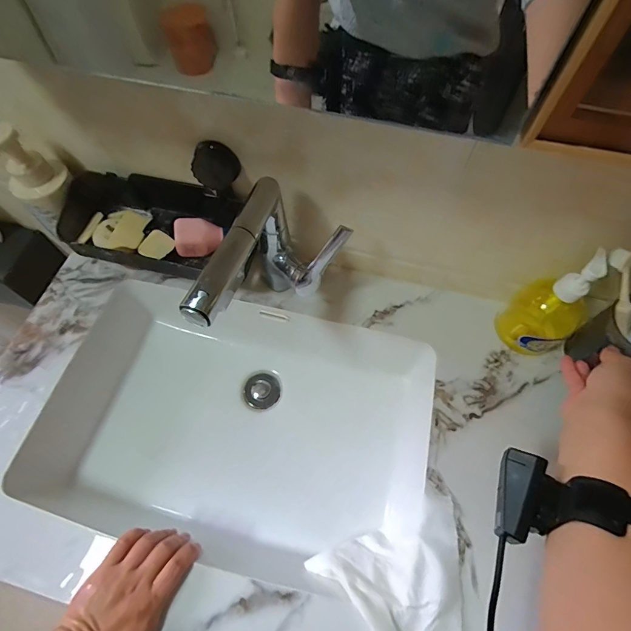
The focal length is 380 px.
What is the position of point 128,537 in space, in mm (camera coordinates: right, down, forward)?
(-211, 250, 424)

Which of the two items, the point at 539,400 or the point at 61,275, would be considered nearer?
the point at 539,400

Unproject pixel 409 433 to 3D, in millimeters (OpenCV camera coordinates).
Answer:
(139, 174, 554)

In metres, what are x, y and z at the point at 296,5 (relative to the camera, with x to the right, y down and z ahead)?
(-0.030, -0.500, 0.607)

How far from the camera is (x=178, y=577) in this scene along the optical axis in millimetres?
412

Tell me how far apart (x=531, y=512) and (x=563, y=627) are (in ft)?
0.240

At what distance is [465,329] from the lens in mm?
559

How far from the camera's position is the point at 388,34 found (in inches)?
25.81

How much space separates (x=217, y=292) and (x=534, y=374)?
446 mm

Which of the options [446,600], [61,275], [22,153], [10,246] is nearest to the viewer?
[446,600]

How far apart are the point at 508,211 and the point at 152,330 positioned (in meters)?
0.567

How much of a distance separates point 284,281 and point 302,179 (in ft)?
0.488

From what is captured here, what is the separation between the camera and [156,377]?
0.635 m

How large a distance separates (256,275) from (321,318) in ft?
0.421

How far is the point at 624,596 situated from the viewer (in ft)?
0.744

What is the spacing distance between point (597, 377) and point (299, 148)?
1.337ft

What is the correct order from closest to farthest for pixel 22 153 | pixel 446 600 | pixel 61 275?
pixel 446 600 → pixel 22 153 → pixel 61 275

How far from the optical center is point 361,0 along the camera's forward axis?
63.0cm

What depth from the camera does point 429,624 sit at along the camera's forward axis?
1.296ft

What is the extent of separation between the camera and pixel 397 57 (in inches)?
27.97

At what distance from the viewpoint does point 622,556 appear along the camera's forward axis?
24.4cm

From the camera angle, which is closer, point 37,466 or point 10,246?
point 37,466

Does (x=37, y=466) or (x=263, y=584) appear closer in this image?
(x=263, y=584)
